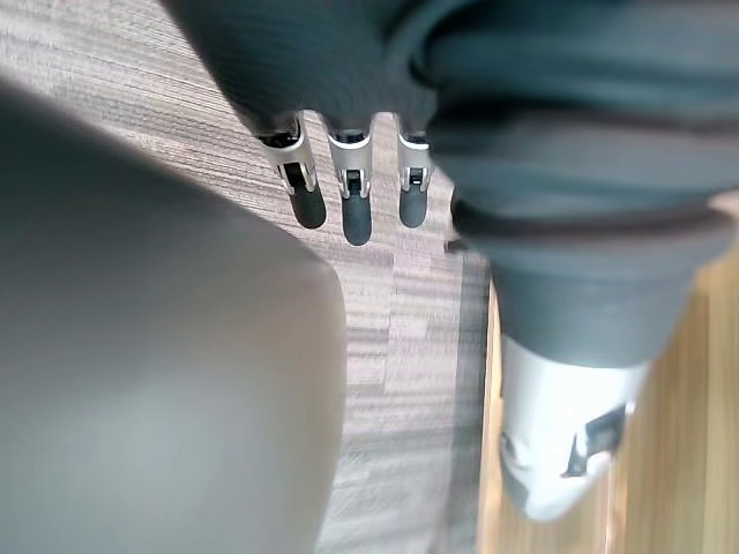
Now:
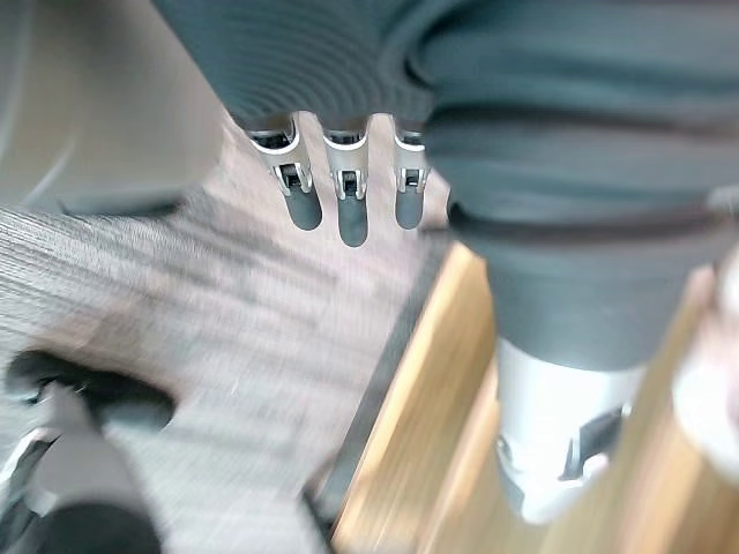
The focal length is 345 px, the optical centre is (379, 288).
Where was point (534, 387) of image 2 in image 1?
on the gripper
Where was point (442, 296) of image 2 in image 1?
hidden
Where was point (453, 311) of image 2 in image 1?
hidden
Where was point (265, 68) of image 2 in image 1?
on the gripper
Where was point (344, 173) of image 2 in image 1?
on the gripper
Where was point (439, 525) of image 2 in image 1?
out of view
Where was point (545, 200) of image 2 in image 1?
on the gripper
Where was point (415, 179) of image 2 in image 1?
on the gripper
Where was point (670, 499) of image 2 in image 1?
out of view
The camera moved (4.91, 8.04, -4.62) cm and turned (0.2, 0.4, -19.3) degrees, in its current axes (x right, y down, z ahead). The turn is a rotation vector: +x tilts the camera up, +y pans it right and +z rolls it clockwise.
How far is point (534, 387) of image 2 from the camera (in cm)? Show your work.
In image 1: it moves with the camera, so can't triangulate
Estimated depth ≈ 7.8 cm
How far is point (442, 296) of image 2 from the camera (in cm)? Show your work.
In image 1: hidden, so can't triangulate
Estimated depth ≈ 48.3 cm
